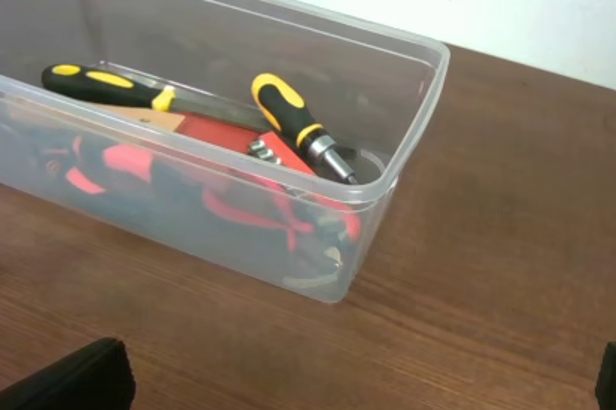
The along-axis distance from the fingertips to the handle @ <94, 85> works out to 11.7 in.
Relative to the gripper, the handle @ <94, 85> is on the left.
